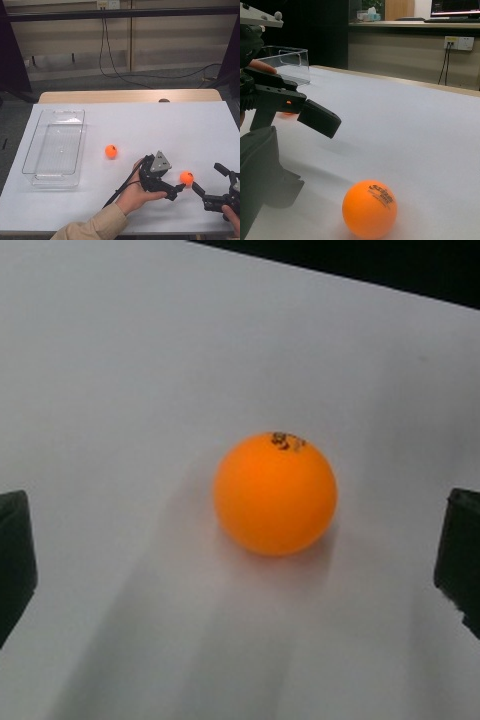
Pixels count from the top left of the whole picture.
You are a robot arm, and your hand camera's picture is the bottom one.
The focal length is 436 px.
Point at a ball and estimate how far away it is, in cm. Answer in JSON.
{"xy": [276, 495], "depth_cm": 12.6}
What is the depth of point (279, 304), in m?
0.28
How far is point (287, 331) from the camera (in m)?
0.26
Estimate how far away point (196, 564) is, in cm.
14.9
